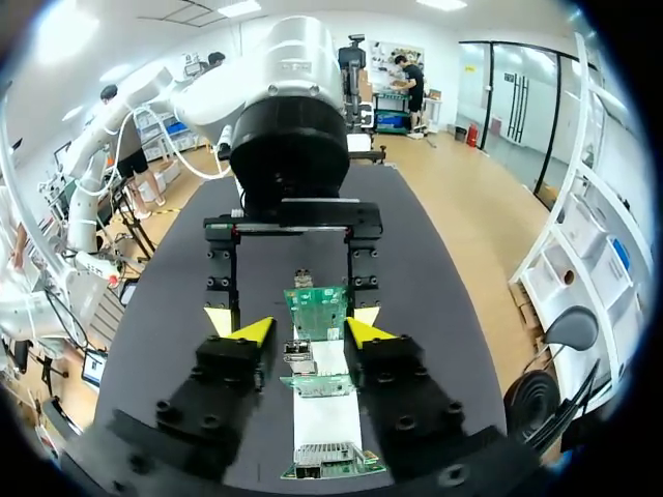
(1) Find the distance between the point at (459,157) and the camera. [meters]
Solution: 2.534m
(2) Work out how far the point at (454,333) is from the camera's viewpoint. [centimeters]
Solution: 26.6cm
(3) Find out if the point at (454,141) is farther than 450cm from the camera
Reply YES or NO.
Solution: NO
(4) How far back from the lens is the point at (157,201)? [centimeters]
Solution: 217.9cm
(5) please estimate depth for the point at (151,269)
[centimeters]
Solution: 40.3cm
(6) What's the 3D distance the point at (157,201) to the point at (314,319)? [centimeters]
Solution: 285.8cm
